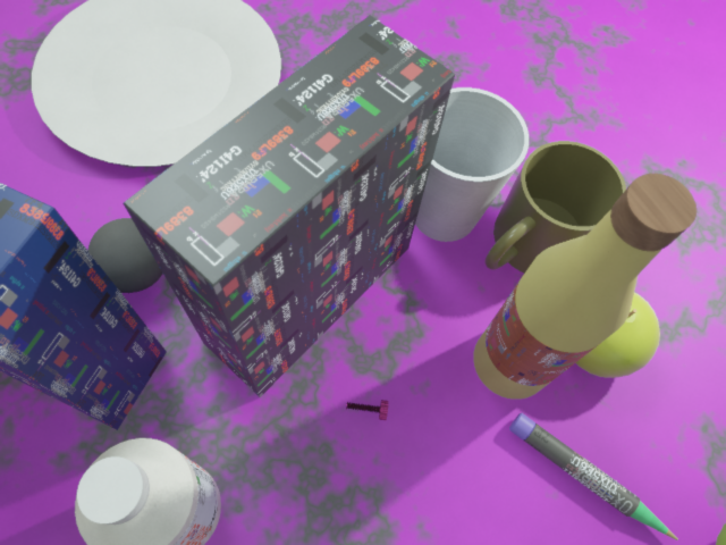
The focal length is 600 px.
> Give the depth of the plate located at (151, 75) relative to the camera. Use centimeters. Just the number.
56.2
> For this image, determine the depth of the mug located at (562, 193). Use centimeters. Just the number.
51.1
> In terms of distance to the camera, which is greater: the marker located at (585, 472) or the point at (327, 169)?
marker located at (585, 472)
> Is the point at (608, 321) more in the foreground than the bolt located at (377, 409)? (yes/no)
Yes
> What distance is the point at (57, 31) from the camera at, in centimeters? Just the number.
56.2
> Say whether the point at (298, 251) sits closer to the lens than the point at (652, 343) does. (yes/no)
Yes
